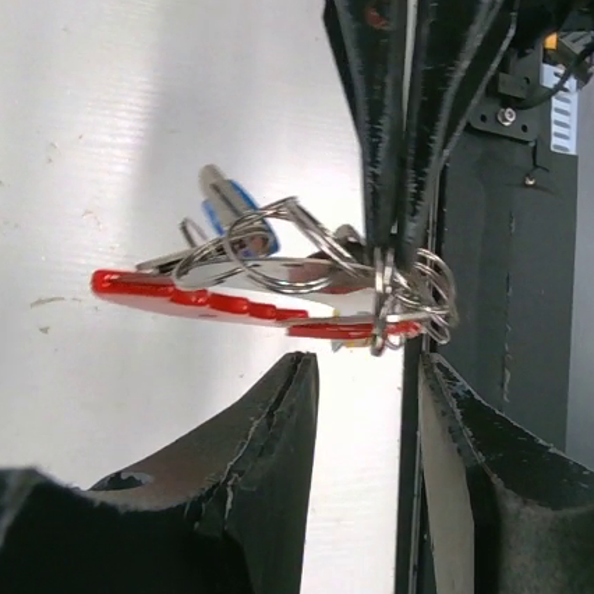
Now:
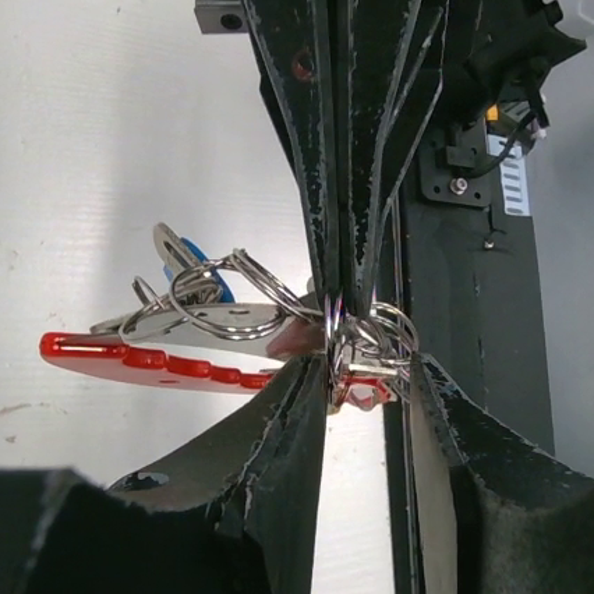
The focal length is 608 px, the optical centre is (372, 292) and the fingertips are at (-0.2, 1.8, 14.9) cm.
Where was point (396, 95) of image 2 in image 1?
[470, 48]
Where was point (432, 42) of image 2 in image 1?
out of view
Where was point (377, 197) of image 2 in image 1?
[437, 155]
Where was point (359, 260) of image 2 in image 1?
[412, 216]
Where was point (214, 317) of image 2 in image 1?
[267, 268]
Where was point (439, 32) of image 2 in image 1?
out of view
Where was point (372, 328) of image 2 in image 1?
[415, 278]
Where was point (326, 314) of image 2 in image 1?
[376, 270]
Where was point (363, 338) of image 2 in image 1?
[405, 288]
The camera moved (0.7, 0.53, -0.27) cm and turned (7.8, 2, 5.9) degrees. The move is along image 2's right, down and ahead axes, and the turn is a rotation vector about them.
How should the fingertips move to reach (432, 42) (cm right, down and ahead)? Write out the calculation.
Match in image 1: out of view, so can't triangulate
Estimated depth ≈ 15.1 cm
Right of the camera = (x - centre x) · depth / focal length = (432 - 372) · 15.1 / 608 = 1.5 cm
Down from the camera = (y - centre y) · depth / focal length = (42 - 292) · 15.1 / 608 = -6.2 cm
From the fingertips = (right, down, depth) - fingertips = (1.5, -6.2, 15.1) - (-0.2, 1.8, 14.9) = (1.7, -8.0, 0.2) cm
If I closed now, would that point be between the fingertips? no
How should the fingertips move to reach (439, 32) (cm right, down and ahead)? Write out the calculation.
Match in image 1: out of view, so can't triangulate
Estimated depth ≈ 15.5 cm
Right of the camera = (x - centre x) · depth / focal length = (439 - 372) · 15.5 / 608 = 1.7 cm
Down from the camera = (y - centre y) · depth / focal length = (32 - 292) · 15.5 / 608 = -6.6 cm
From the fingertips = (right, down, depth) - fingertips = (1.7, -6.6, 15.5) - (-0.2, 1.8, 14.9) = (1.9, -8.4, 0.6) cm
If I closed now, would that point be between the fingertips? no
